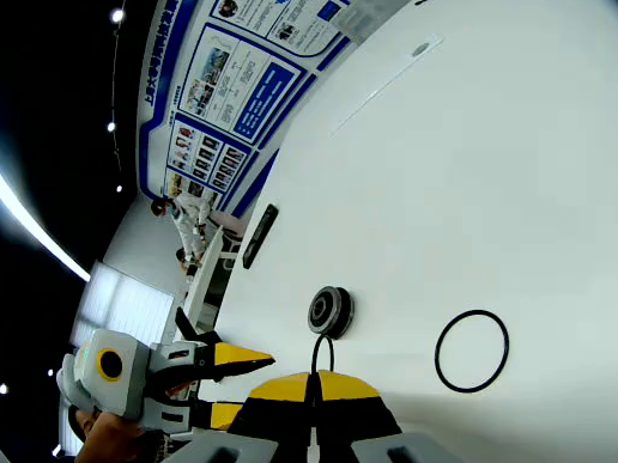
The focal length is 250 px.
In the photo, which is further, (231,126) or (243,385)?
(231,126)

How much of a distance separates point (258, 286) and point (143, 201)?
4.414m

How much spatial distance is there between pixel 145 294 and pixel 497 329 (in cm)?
422.8

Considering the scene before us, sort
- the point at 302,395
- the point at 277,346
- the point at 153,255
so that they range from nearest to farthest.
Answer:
1. the point at 302,395
2. the point at 277,346
3. the point at 153,255

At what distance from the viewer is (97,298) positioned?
286.7cm

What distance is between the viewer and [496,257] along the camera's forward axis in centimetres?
11.0

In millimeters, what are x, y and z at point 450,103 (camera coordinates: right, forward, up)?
(138, 199, 131)

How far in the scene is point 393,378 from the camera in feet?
0.430

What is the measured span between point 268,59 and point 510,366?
235.0 centimetres

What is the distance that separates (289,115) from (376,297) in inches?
94.89

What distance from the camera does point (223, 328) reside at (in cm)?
55.5

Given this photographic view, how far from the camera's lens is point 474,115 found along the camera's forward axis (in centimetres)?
16.4

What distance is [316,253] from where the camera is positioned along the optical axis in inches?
12.03

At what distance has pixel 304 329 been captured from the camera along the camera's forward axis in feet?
0.811

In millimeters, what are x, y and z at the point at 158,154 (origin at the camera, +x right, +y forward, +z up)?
(-2031, 2903, 1082)

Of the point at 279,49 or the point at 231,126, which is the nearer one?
the point at 279,49

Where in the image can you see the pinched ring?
(313, 348)

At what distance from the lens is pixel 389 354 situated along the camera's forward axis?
5.68 inches
